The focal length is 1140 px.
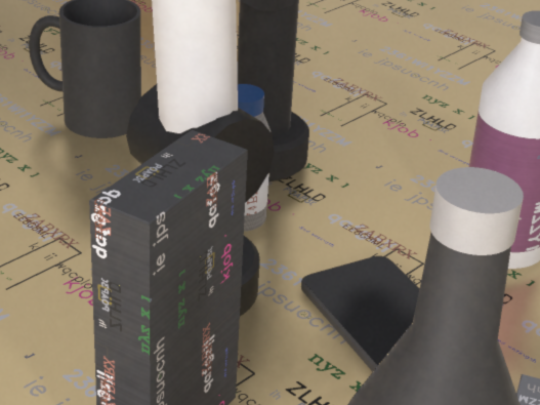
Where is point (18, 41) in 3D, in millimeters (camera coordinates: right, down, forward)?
(-259, -166, 1167)

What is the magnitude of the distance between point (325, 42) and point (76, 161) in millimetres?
349

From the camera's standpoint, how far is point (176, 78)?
705 mm

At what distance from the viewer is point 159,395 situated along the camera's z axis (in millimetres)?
640

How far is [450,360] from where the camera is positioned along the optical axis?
0.414m

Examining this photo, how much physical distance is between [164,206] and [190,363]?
12.1cm

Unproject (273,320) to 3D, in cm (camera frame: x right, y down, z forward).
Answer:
(0.2, 8.3, 80.6)

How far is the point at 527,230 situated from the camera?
0.856 metres

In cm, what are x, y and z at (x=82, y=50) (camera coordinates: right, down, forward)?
(-16.0, -12.9, 96.4)

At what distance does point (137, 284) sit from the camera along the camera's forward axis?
0.594 metres

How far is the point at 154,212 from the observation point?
0.577m

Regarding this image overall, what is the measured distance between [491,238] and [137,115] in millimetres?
409

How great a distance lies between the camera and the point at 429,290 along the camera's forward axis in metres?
0.407

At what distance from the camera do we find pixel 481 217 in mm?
381

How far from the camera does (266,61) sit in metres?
0.914

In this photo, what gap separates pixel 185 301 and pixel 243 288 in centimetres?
16.1
